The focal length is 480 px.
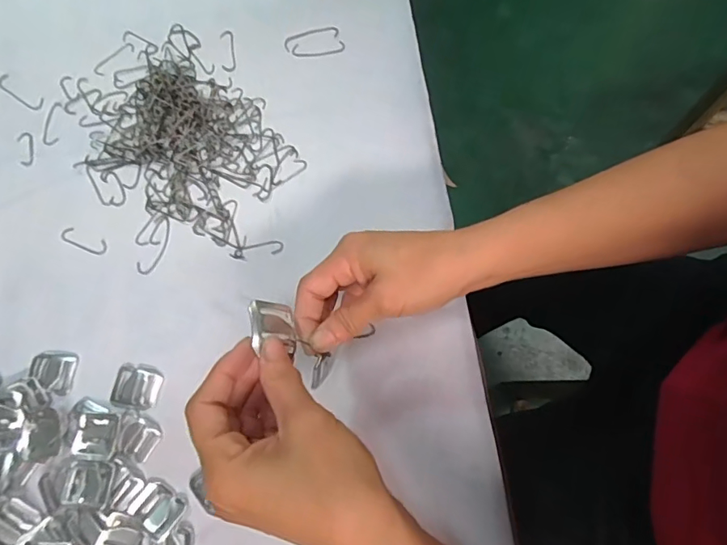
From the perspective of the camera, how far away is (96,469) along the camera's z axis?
0.37 m

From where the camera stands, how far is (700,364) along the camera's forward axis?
0.34m

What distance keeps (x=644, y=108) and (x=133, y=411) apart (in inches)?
56.74

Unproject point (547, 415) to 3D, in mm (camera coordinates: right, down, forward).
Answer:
(185, 143, 468)

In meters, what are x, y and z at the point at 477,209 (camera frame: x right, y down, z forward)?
(0.305, -0.167, 1.257)

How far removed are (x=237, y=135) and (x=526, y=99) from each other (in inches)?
48.47

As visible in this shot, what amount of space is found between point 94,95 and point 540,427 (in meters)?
0.52

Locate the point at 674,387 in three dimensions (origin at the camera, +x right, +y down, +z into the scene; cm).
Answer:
(22.9, 8.5, 33.5)

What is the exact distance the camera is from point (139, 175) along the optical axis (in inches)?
17.13

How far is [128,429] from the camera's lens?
1.237 ft

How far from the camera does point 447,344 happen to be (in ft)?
1.21

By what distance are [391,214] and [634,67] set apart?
135.9 centimetres

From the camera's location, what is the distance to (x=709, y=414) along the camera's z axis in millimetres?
305

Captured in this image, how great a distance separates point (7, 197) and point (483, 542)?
47.5 cm

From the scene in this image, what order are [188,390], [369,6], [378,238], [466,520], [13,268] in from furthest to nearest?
[369,6], [13,268], [188,390], [466,520], [378,238]

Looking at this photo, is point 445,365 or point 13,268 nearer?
point 445,365

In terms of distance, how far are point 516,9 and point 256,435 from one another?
1.47m

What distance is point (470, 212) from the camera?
1.25m

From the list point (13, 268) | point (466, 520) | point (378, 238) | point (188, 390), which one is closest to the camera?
point (378, 238)

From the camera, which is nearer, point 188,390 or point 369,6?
point 188,390

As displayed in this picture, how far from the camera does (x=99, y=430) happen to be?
37.7cm

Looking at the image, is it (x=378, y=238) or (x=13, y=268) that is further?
(x=13, y=268)

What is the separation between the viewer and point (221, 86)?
0.45m
